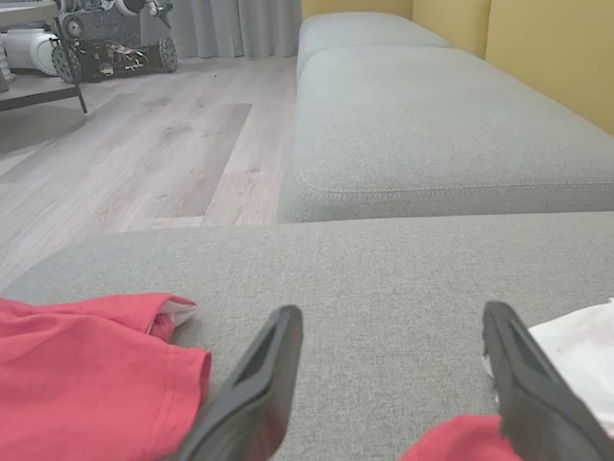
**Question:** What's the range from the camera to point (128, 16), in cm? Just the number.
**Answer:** 311.1

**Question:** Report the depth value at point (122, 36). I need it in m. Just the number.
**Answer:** 3.094

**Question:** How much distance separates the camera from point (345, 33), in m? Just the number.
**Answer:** 1.837

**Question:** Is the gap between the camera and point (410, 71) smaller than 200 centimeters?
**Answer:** Yes

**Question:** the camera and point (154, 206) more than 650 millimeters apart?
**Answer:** Yes

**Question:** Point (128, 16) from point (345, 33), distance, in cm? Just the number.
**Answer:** 183.2

